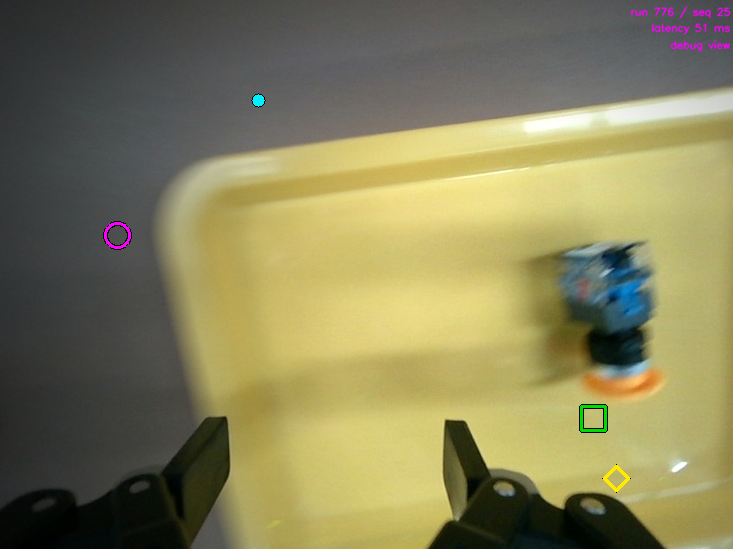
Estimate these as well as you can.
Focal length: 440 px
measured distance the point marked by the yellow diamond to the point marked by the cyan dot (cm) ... 30.7
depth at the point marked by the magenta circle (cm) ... 23.0
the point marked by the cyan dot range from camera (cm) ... 22.0
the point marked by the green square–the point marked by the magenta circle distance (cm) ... 29.1
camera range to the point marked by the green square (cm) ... 26.7
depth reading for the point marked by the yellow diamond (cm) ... 27.7
